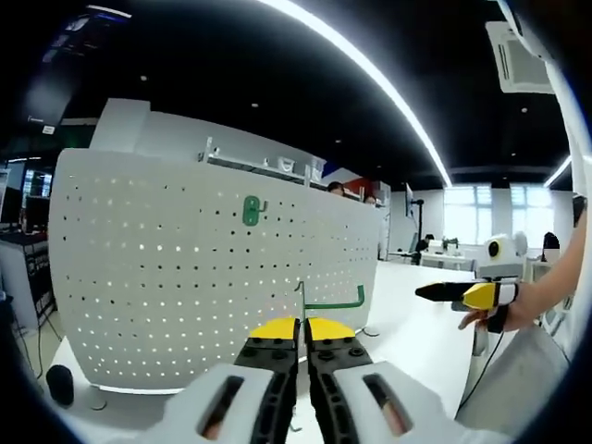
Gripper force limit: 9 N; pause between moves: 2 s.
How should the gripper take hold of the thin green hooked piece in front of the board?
Gently, by its straight section
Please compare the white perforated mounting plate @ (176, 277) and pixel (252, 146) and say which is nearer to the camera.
The white perforated mounting plate @ (176, 277)
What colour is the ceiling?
Black
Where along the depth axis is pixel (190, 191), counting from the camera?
Approx. 22cm
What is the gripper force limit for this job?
The gripper force limit is 9 N.
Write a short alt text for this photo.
A gripper with yellow-backed fingers faces a white pegboard in a bright workspace, with a person's arm at the right.
